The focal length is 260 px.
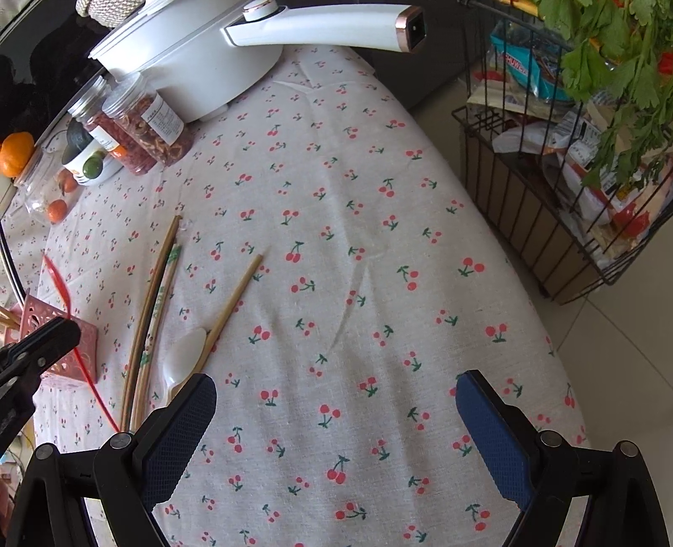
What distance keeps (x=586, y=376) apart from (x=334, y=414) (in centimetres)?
48.8

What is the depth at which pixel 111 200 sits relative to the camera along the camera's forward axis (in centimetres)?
34.8

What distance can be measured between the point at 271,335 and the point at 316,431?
2.88 inches

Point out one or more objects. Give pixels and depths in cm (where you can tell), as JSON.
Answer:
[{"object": "red spoon", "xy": [63, 290]}, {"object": "chopsticks", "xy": [157, 313], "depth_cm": 24.5}]

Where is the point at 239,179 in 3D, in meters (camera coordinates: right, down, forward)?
(-0.097, -0.101, 0.283)

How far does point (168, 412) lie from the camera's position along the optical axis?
81 mm

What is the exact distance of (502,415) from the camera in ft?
0.258

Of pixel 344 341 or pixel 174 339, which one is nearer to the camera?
pixel 344 341

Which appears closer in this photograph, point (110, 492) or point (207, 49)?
point (110, 492)

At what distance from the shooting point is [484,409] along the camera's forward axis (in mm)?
87

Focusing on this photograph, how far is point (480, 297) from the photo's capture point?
0.181 m

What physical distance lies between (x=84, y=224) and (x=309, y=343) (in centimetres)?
41.8

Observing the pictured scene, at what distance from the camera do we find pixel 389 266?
0.682 ft

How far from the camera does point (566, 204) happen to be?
0.277 m

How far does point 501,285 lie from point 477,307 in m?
0.023

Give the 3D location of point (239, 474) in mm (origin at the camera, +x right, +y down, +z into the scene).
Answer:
(-68, 132, 179)

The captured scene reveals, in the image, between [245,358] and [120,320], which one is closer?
[245,358]

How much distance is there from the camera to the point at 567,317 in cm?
43.6
